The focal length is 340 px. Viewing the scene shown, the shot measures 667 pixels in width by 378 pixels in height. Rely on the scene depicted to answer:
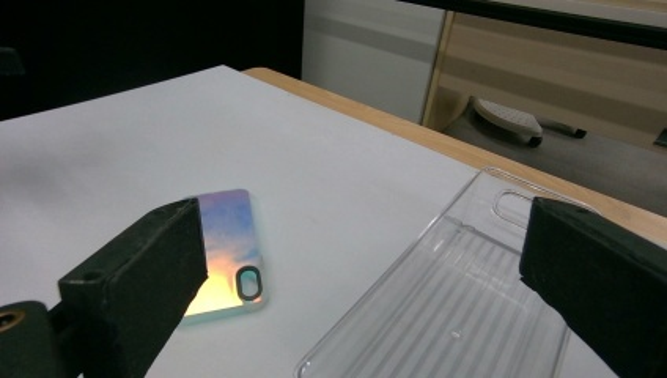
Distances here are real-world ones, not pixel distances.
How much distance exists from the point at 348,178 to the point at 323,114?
177 mm

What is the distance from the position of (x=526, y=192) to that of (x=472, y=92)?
1.177 m

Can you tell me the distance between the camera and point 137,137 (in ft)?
1.506

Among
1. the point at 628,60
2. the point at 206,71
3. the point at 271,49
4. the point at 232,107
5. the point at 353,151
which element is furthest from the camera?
the point at 271,49

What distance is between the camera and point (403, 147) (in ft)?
1.578

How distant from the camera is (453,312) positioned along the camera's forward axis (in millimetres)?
272

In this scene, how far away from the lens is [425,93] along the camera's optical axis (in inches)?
61.54

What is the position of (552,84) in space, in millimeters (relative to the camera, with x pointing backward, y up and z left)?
(-1247, 382, -810)

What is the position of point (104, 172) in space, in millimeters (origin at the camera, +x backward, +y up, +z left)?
(-394, 18, 264)

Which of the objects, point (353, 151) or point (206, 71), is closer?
point (353, 151)

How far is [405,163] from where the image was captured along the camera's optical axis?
449 millimetres

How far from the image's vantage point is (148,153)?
43.1 centimetres

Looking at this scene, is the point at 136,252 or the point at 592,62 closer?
the point at 136,252

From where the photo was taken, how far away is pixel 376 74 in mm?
1680

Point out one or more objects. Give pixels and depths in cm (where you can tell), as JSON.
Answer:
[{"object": "phone case", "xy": [228, 251], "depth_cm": 30.0}, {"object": "clear case", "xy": [458, 307]}]

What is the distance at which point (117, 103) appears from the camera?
0.538 metres

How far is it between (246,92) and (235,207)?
1.061 ft

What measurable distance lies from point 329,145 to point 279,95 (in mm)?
186
